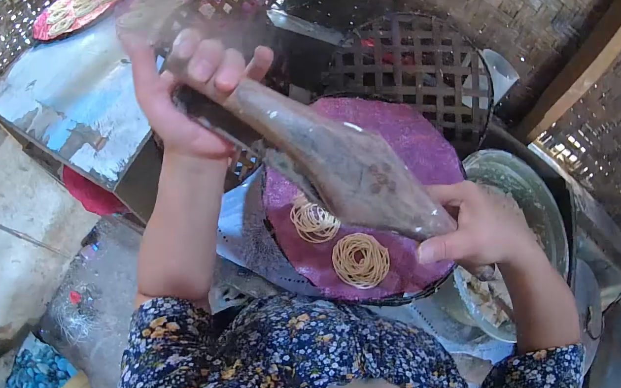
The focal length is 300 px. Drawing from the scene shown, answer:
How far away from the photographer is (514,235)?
0.726 ft

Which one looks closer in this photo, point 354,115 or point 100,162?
point 100,162

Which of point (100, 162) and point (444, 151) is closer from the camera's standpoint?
point (100, 162)

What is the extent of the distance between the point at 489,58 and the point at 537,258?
2.090 feet

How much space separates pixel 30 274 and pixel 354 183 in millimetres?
1431

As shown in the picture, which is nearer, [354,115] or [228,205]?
[354,115]

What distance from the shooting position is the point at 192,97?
0.677 feet

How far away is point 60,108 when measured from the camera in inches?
16.06

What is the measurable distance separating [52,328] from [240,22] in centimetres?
157.4

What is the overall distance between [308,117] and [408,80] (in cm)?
55.7

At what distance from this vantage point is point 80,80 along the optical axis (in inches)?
17.39

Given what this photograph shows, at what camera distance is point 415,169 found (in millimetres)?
499

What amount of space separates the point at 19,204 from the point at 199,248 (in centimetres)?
98.6

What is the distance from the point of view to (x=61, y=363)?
92.6 centimetres

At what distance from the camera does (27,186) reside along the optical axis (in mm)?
701

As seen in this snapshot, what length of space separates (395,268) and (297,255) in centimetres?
14.2

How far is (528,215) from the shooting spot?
2.135 feet

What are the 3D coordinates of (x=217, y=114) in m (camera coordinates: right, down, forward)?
(-0.069, -0.060, 0.214)

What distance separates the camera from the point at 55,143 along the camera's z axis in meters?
0.380

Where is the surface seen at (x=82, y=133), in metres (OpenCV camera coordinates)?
(-0.381, -0.105, 0.399)

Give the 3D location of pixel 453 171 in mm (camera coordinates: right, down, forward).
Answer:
(261, -39, 503)
